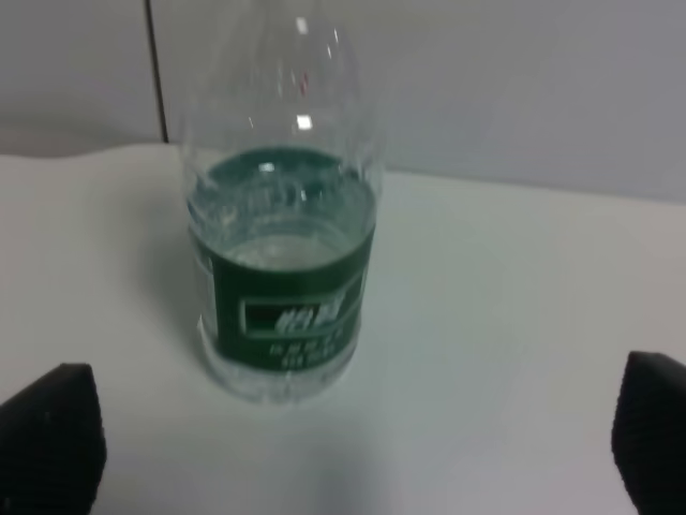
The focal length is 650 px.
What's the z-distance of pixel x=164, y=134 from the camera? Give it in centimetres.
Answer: 34.0 cm from the camera.
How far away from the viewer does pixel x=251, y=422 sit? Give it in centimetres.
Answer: Pixel x=251, y=422 sits about 20.3 cm away.
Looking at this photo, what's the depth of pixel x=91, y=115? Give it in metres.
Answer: I'd estimate 0.335 m.
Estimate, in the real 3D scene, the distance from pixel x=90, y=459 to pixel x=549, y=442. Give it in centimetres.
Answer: roughly 14.6 cm
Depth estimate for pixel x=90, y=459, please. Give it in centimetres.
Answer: Depth: 11.6 cm.
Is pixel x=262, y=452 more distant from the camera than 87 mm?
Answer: Yep.
